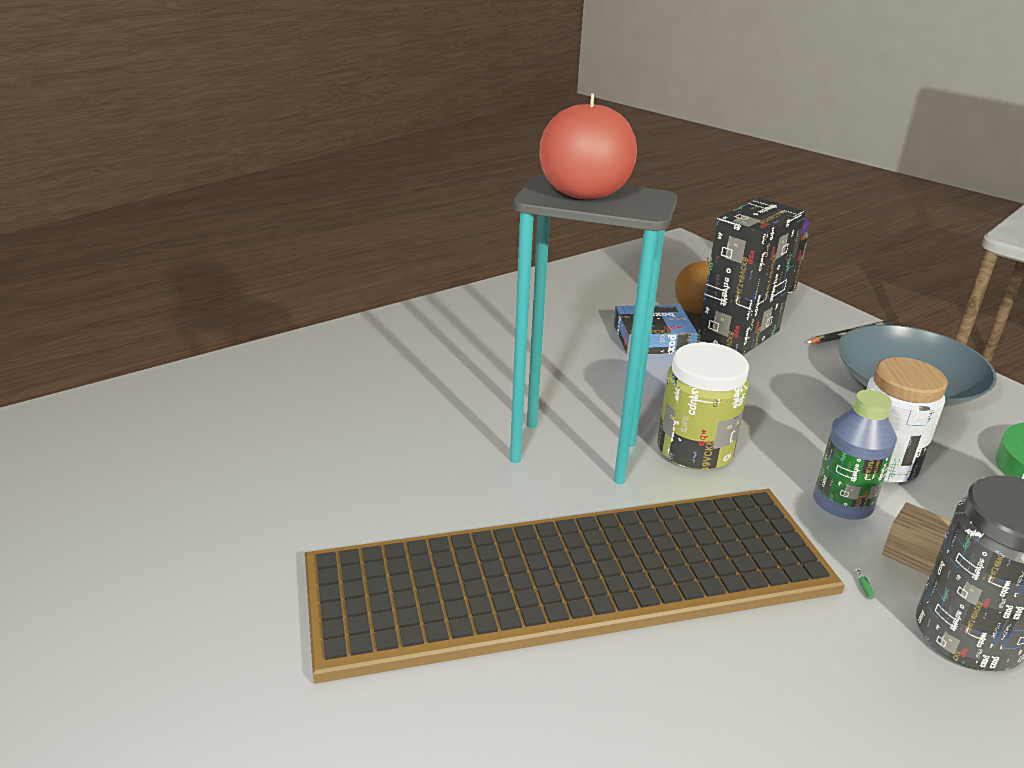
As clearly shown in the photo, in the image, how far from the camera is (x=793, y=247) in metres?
1.059

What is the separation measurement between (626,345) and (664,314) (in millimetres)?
75

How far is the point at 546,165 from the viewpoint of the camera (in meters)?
0.718

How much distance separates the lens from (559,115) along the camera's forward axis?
712 mm

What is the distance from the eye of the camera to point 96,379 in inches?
84.88

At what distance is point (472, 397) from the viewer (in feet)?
3.186

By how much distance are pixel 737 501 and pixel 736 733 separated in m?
0.242

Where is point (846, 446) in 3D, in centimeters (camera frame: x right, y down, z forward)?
(30.1, 5.6, 78.3)

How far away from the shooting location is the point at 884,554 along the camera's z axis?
0.775 metres

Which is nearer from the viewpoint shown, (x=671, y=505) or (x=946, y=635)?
(x=946, y=635)

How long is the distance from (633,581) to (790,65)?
380.7cm

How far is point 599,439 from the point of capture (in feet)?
2.990

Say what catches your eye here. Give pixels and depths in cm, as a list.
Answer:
- box [750, 274]: 101.6 cm
- jar [910, 411]: 81.5 cm

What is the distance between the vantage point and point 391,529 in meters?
0.781

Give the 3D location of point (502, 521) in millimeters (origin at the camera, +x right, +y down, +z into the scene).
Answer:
(-9, 126, 796)

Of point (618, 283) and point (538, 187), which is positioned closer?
point (538, 187)

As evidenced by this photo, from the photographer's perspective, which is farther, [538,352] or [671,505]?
[538,352]

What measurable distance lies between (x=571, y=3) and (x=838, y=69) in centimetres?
144.6
